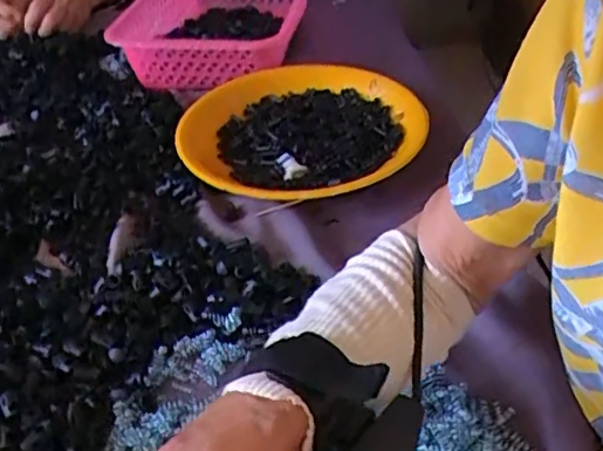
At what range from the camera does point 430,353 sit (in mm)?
376

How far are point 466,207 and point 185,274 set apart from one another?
0.259m

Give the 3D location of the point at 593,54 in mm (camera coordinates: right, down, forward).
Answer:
(112, -66, 251)

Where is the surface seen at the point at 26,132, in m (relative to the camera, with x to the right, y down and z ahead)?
(-0.305, -0.103, 0.724)

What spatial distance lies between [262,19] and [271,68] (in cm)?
23.5

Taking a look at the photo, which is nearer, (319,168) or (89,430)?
(89,430)

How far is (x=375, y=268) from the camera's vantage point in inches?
14.52

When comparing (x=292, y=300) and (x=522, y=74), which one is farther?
(x=292, y=300)

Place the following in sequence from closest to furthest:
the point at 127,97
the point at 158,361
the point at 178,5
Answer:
1. the point at 158,361
2. the point at 127,97
3. the point at 178,5

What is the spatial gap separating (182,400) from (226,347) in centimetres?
5.1

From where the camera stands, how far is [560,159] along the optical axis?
11.51 inches

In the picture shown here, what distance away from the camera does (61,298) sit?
0.521 meters

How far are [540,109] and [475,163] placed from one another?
0.047 meters

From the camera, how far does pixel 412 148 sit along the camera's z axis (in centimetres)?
61.7

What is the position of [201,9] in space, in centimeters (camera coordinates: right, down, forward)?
(-13.8, -29.8, 90.2)

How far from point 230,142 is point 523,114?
0.416 m

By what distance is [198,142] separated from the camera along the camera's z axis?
26.10 inches

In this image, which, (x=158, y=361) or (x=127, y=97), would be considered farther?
(x=127, y=97)

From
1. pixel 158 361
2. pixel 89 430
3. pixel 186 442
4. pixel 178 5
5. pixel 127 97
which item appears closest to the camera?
pixel 186 442

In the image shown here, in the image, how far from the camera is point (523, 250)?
1.137 feet

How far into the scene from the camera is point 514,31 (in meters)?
1.555

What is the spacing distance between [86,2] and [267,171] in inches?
23.75

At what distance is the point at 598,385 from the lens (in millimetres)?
358
